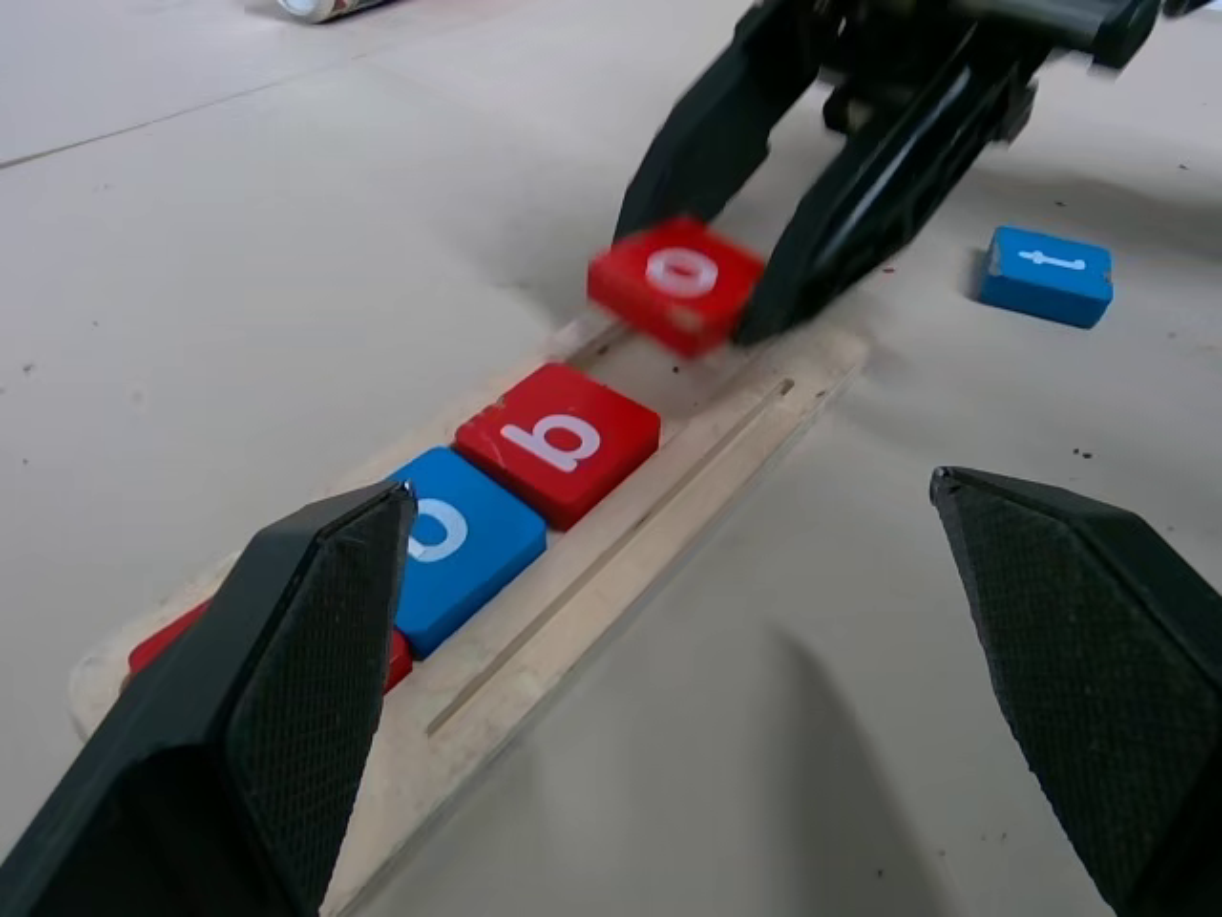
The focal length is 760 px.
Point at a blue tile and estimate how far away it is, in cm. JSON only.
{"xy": [1041, 276], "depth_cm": 20.0}
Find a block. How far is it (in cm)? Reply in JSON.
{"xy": [562, 438], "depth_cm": 15.3}
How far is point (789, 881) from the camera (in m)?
0.103
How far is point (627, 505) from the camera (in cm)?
14.8
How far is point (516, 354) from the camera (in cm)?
18.6
